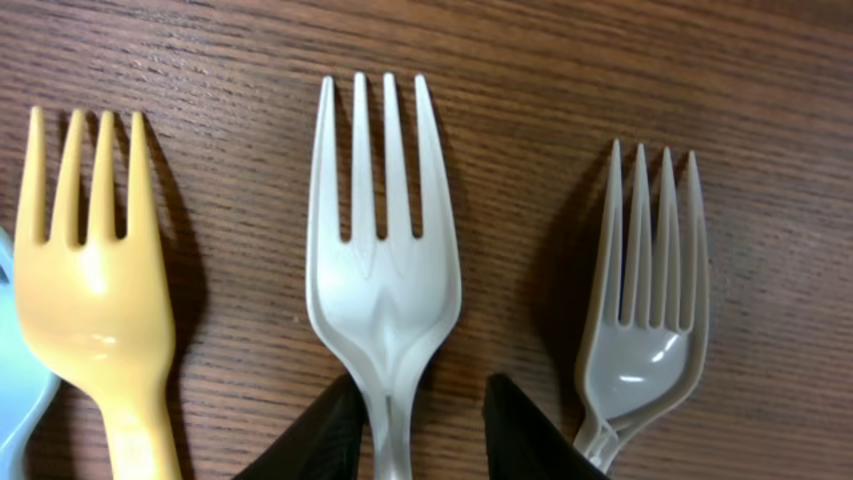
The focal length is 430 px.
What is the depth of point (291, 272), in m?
0.092
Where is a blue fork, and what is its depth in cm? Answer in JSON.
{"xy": [28, 380], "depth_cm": 8.5}
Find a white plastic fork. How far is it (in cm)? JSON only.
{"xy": [383, 284], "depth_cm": 8.2}
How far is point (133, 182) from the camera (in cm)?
7.9
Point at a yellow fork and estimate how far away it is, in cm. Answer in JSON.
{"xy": [89, 286], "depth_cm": 7.7}
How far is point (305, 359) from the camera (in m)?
0.096
